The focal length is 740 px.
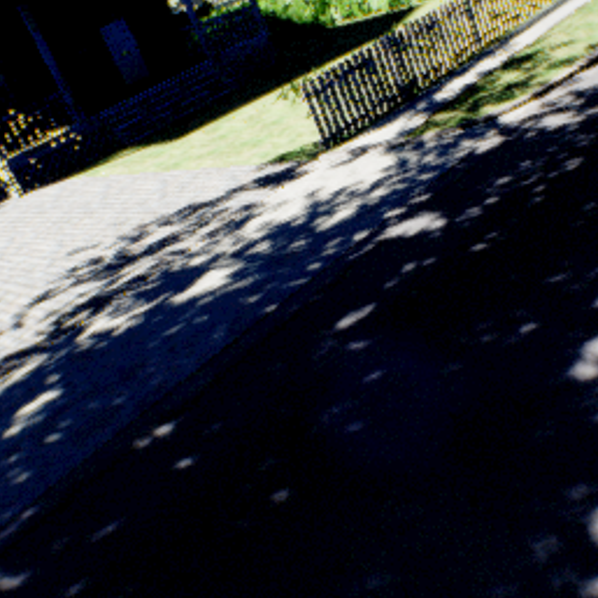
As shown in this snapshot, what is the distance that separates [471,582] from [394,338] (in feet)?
9.11

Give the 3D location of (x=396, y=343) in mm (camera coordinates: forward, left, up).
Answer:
(6556, -881, -369)

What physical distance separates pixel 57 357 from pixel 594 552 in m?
7.10

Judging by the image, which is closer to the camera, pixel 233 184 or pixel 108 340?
pixel 108 340

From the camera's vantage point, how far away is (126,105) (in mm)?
21955

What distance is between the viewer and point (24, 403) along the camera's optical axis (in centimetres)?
854

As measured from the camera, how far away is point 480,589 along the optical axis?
13.4ft

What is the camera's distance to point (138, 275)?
435 inches

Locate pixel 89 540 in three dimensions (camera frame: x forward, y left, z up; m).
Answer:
(5.91, 1.54, -1.79)

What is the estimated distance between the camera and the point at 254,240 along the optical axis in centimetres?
1021

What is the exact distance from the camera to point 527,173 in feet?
28.3

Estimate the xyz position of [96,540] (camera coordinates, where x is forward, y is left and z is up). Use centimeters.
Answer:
(587, 148, -178)

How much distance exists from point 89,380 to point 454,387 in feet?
14.2

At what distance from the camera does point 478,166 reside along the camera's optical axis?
372 inches

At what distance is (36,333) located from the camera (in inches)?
416

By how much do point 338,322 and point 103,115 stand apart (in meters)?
16.6

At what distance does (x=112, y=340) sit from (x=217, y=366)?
84.1 inches

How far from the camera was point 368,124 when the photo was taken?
43.2 ft

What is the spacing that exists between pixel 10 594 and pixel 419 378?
3.38 meters
